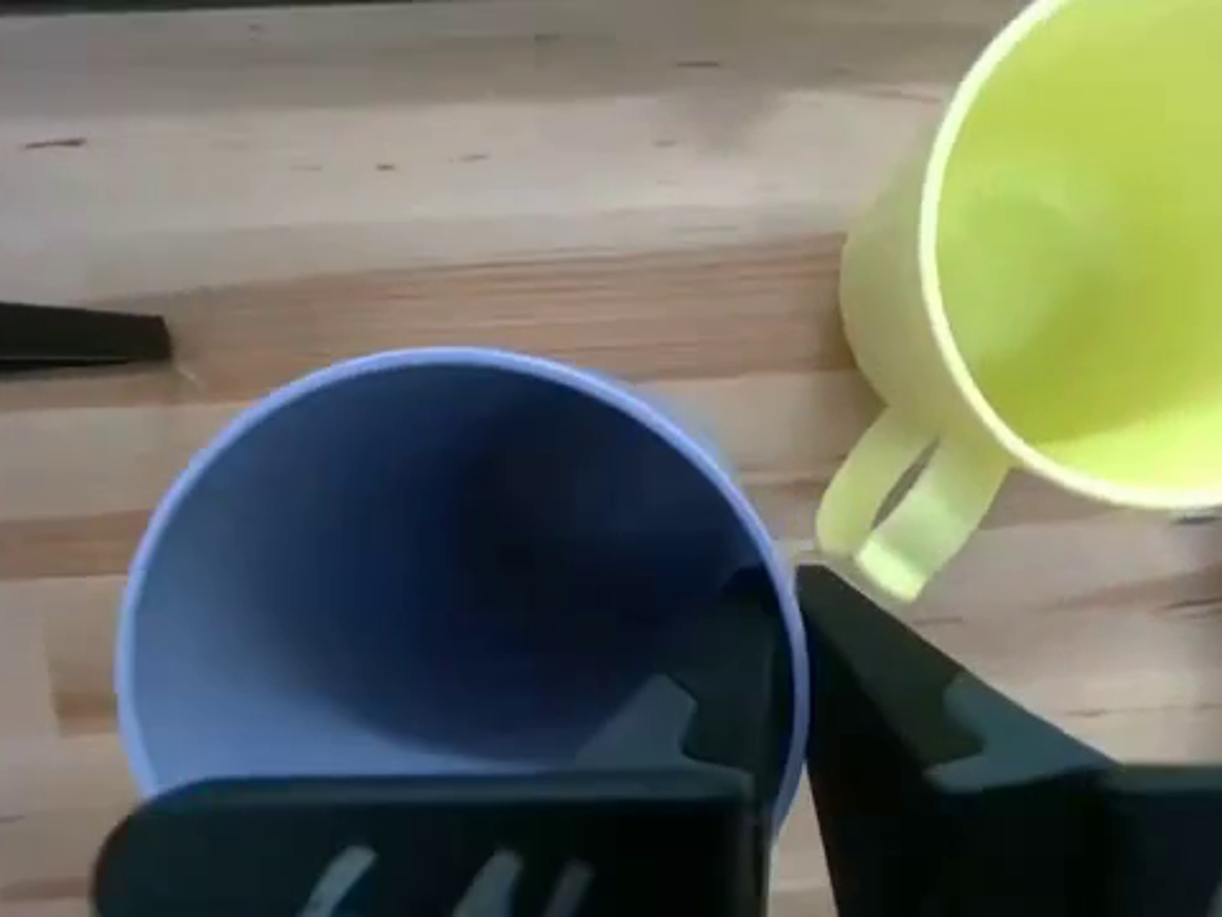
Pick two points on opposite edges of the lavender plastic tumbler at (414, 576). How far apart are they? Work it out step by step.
Real size ≈ 7.1 cm
Edges: (134, 563), (793, 594)
Size in the image = √((793 − 134)² + (594 − 563)²) = 660 px
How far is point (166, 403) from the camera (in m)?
0.214
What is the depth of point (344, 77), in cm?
20.8
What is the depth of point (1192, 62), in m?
0.145
